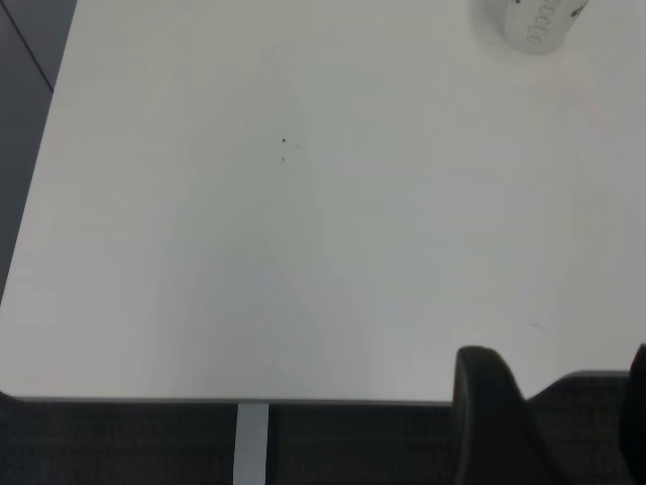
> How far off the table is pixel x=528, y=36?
~18 millimeters
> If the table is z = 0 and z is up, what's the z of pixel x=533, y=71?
~0 millimeters
